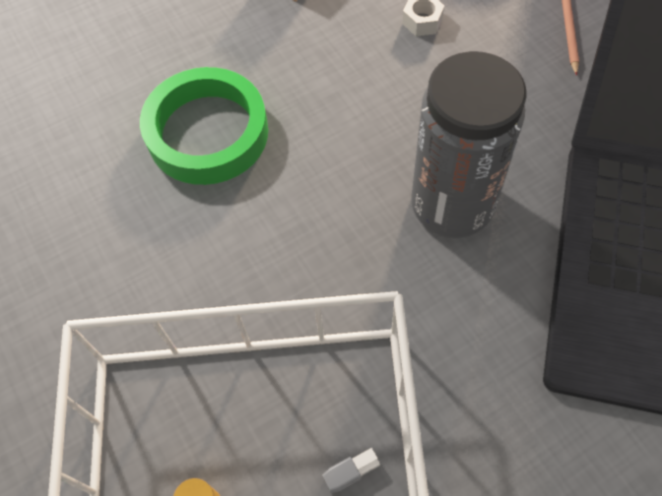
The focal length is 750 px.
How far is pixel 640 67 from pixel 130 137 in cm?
41.0

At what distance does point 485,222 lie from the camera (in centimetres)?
56.7

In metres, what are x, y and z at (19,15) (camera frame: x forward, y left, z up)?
(0.697, 0.283, 0.212)

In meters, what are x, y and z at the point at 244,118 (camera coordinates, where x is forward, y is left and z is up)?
(0.636, 0.072, 0.109)

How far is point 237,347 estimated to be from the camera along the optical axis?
0.539m

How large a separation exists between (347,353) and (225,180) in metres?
0.176

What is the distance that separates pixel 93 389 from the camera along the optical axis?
53.6cm

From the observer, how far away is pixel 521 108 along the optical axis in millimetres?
456

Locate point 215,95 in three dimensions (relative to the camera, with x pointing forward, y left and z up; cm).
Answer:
(64.6, 9.9, 13.0)

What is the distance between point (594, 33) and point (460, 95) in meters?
0.276

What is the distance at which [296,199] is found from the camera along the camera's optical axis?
0.599 m

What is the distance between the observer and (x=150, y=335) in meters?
0.553

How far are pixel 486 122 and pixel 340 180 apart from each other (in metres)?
0.179

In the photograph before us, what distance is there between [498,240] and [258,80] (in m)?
0.251

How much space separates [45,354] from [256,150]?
22.0 cm

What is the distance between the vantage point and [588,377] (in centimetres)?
51.3

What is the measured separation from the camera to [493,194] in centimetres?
52.7

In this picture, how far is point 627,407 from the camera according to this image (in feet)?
1.687
